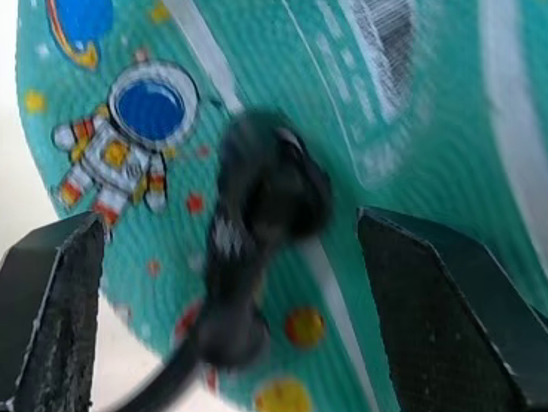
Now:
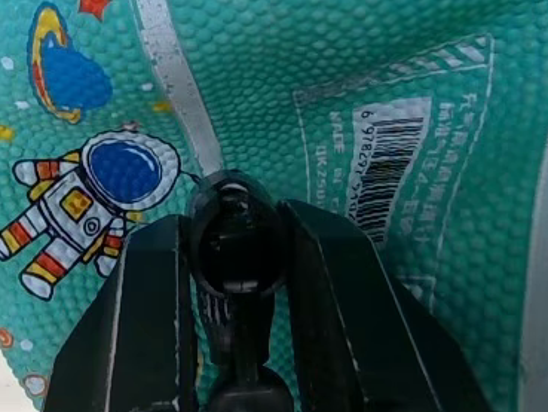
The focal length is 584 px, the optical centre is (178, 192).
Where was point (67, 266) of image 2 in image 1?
[119, 211]
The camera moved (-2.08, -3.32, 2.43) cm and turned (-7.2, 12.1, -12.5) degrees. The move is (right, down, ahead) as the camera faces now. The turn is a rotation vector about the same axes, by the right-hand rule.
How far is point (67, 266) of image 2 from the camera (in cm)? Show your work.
In image 1: (119, 211)
Lens distortion: small
With the camera's turn undone = (119, 211) rotated by (7.2, -12.1, 12.5) degrees = (-5, 109)
Disparity in y = 109 - 266 = -157 px
Pixels from centre = 109 - 192 = -83 px
Depth = (focal length * move down - pixels from centre * move ahead) / disparity = (584 * (-3.32) - (-83) * 2.43) / (-157) = (-1938.88 - (-201.69)) / (-157) = -1737.19 / (-157) = 11.1 cm
